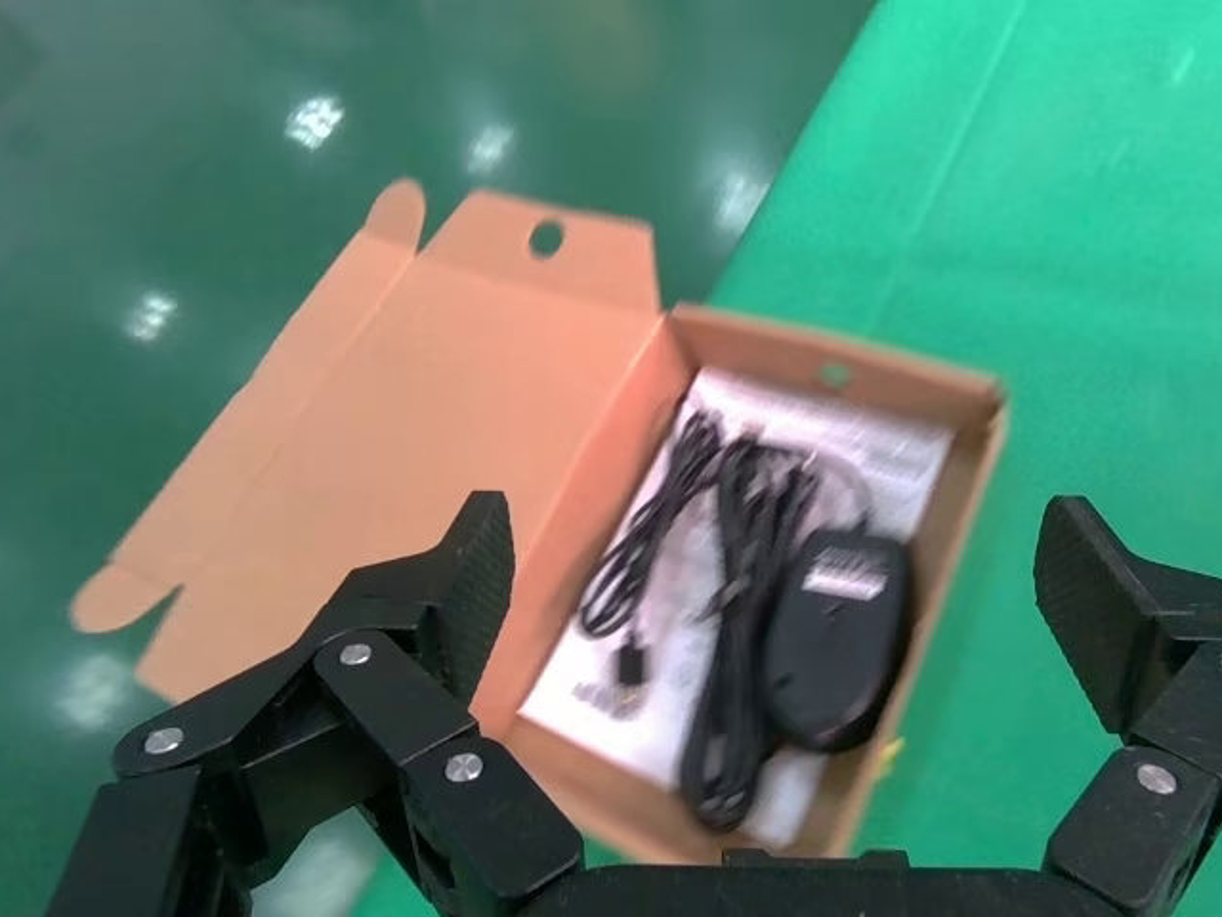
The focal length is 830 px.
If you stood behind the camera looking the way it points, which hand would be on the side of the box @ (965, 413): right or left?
Right

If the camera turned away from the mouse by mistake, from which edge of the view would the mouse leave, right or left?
Right

